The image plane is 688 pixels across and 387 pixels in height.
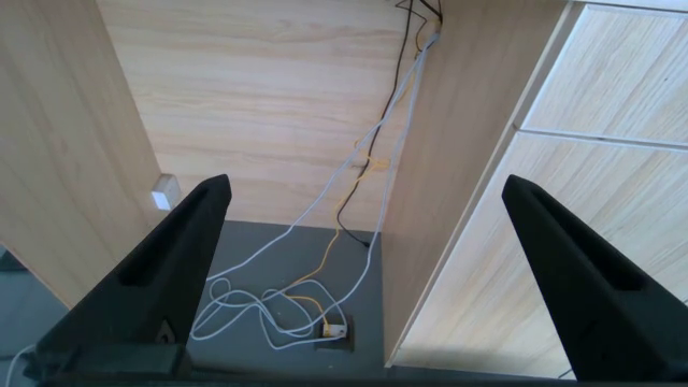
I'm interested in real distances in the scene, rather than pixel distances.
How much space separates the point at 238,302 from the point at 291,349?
0.697 ft

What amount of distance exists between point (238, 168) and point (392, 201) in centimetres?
46.9

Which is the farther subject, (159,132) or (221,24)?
(159,132)

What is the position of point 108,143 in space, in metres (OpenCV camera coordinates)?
(-0.557, -0.143, 0.852)

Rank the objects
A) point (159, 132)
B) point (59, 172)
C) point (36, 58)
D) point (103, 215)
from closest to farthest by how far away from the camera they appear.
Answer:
point (36, 58) → point (59, 172) → point (103, 215) → point (159, 132)

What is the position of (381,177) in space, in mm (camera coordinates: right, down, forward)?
(105, -75, 1065)

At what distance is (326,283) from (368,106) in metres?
0.544

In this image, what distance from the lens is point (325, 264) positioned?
115.9 cm

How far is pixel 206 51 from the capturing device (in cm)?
83.1

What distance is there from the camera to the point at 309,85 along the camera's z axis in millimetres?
875

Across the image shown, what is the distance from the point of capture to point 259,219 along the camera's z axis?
4.092 feet

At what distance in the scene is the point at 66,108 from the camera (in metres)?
0.720

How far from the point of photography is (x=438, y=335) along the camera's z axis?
763mm

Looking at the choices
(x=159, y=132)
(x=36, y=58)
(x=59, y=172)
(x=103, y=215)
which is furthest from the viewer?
(x=159, y=132)

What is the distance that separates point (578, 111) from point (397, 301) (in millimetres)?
642

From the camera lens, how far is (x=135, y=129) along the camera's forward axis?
3.116 feet

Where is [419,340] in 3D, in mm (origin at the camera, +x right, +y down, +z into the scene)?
(160, 292, 783)

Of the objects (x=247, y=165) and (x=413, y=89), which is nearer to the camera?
(x=413, y=89)

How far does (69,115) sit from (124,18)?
24.5 centimetres

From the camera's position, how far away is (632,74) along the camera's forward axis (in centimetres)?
32.4

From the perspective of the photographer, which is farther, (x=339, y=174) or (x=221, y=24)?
(x=339, y=174)

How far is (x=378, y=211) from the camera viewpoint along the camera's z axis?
1.169 meters

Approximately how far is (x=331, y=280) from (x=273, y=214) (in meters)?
0.297
